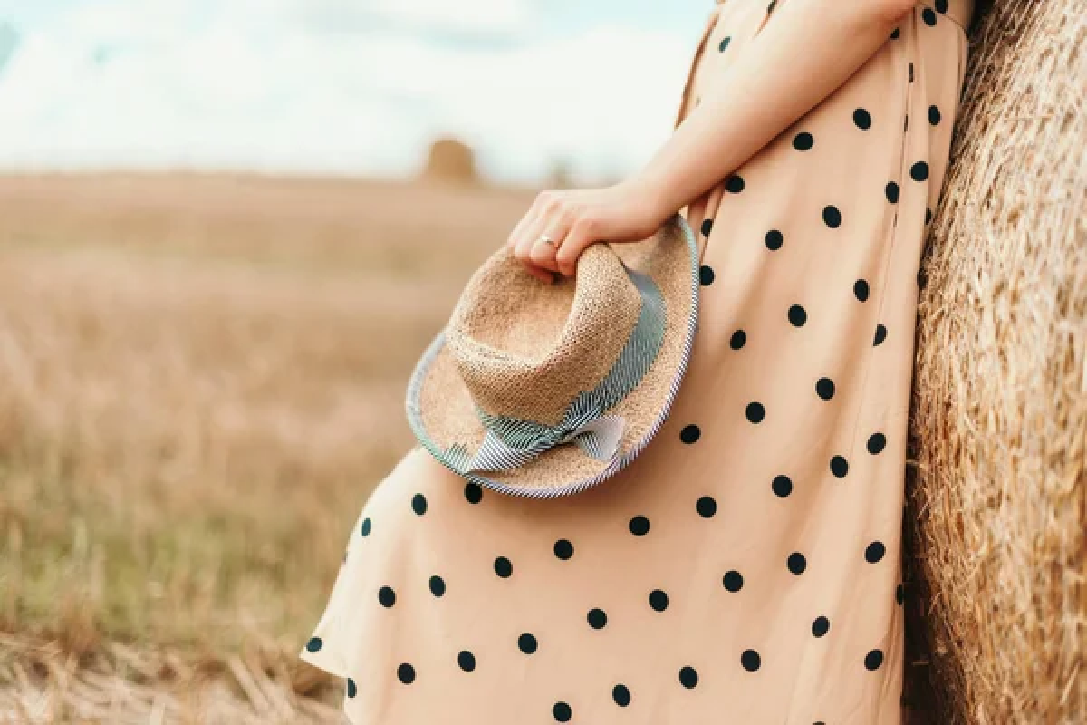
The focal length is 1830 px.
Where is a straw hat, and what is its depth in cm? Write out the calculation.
Pixel: (558, 367)
Opposite edges: (432, 454), (696, 269)
Apparent size = √((696 - 432)² + (454 - 269)²) = 322 px
Real size ≈ 27.0 cm
Depth = focal length · real size / apparent size = 1830 · 27.0 / 322 = 153.4 cm
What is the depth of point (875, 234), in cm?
155.2
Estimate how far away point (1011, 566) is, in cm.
144.8
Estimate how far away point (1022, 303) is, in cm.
143.4
